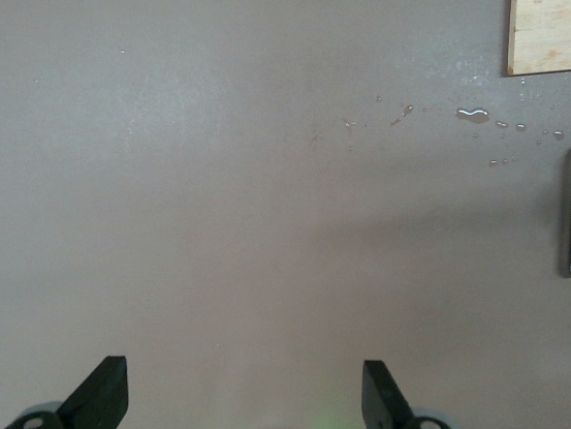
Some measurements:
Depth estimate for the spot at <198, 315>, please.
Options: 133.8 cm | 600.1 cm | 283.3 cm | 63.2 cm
63.2 cm
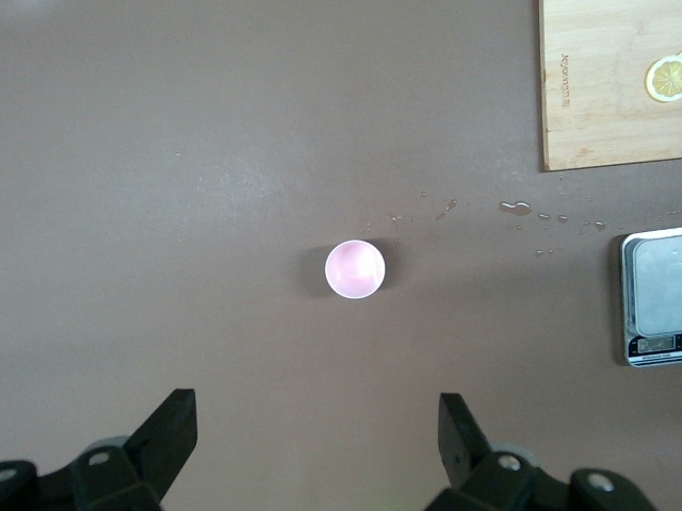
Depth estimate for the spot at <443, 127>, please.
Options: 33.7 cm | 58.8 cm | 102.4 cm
58.8 cm
